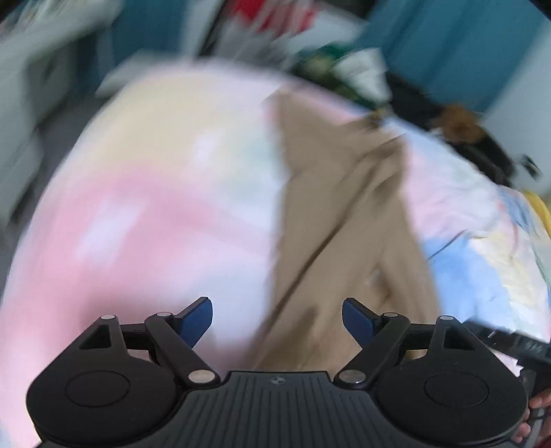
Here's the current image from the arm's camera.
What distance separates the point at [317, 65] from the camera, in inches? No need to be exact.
43 inches

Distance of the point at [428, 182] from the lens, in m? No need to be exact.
0.58 metres

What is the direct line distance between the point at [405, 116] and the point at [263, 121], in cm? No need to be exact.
117 centimetres

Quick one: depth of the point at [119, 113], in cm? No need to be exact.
28 centimetres

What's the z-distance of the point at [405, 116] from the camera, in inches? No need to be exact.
46 inches

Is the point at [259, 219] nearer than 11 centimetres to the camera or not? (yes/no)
no

